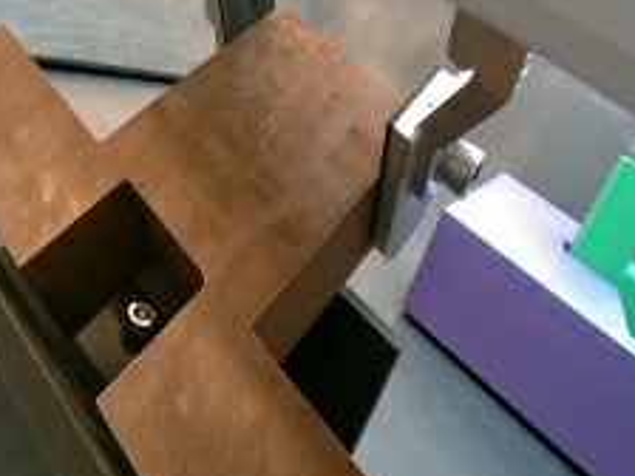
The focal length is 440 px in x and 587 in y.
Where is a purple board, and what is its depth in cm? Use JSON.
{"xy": [497, 284], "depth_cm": 22.6}
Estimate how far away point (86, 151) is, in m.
0.113
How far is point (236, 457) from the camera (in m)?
0.081
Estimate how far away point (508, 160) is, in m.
0.491
